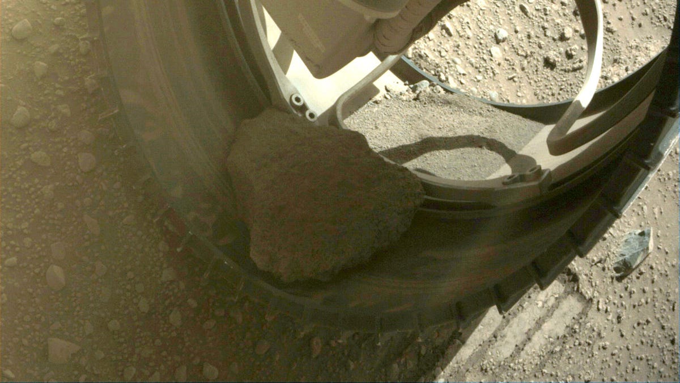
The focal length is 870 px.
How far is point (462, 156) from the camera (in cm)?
91.3
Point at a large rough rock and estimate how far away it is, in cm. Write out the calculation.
Pixel: (315, 196)
Edge pixels: (227, 160), (405, 230)
Span in pixels = √((405 - 227)² + (230 - 160)²) = 191 px
Actual span ≈ 16.0 cm
Depth = focal length × actual span / span in pixels = 870 × 16.0 / 191 = 72.9 cm
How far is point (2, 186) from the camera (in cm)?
71.5
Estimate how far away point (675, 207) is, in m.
0.982
